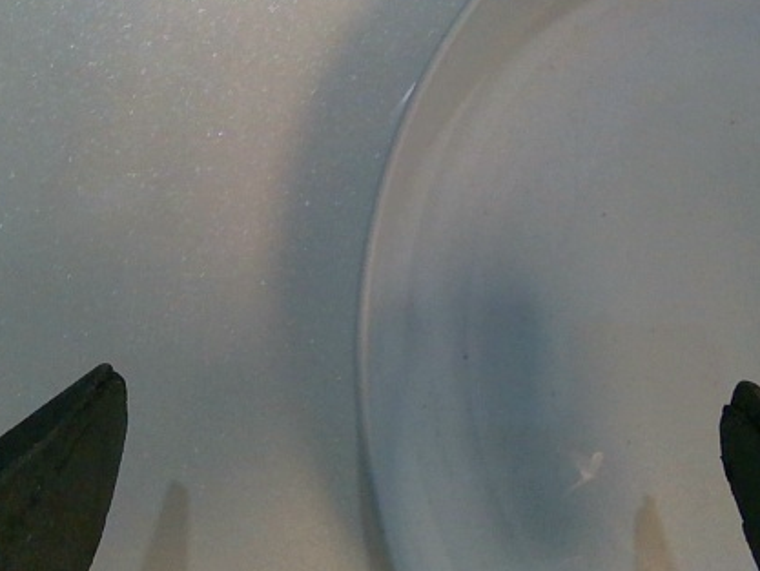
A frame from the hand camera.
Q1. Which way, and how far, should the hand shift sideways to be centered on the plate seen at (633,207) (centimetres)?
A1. 4.7 cm right

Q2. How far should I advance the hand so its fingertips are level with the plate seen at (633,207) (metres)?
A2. Roughly 0.051 m

